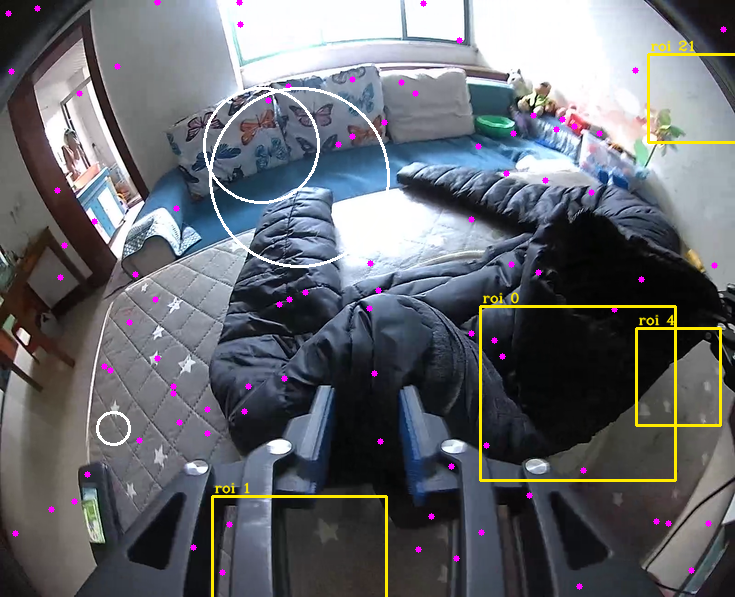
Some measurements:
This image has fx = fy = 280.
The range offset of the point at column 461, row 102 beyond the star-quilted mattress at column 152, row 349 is 94 cm.
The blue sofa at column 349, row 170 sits 129 cm from the camera.
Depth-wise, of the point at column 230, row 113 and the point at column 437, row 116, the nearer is the point at column 230, row 113.
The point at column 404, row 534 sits 20 cm from the camera.
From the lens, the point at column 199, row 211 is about 125 cm away.
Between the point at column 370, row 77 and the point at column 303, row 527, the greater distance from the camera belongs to the point at column 370, row 77.
